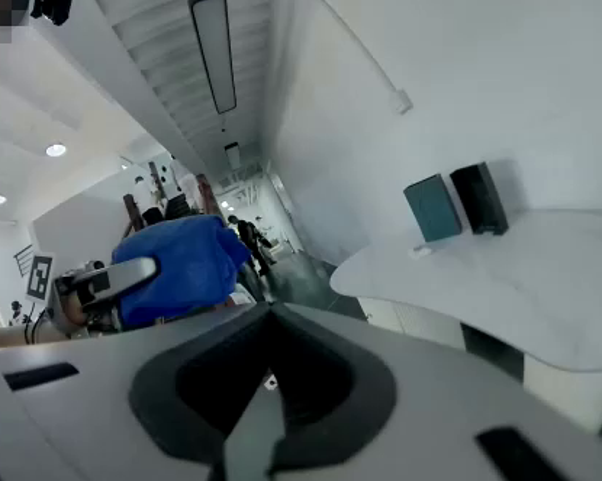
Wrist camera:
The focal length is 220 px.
Of the point at (151,251) and the point at (409,52), the camera is farther from the point at (409,52).
The distance from the camera to the point at (266,209) is 4.927 m.
The distance from the point at (166,125) to the point at (151,251) is 2.249 m.
The distance between the lens and the point at (198,63) is 1.311 m.
